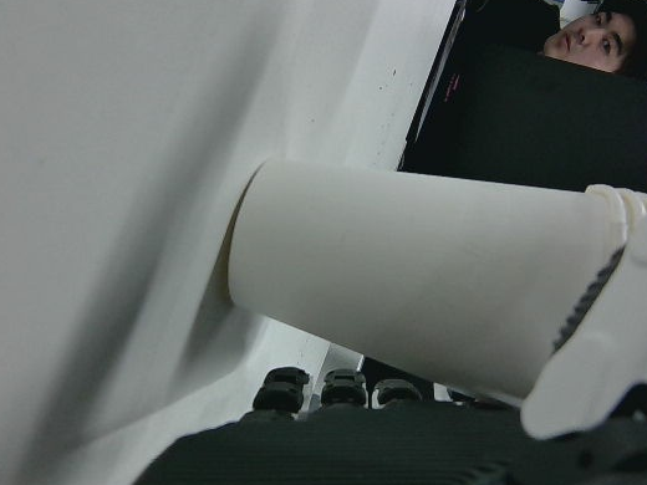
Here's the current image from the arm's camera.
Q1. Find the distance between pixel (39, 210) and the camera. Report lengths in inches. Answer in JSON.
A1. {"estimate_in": 3.8}

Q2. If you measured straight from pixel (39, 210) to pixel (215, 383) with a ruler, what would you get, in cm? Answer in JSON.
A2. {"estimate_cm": 14.3}

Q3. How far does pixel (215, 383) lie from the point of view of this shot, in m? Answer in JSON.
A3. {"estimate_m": 0.225}

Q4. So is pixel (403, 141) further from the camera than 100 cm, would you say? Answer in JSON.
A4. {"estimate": false}

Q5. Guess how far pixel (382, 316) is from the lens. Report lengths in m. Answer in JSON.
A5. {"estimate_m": 0.164}

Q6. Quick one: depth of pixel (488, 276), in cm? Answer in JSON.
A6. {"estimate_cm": 15.0}

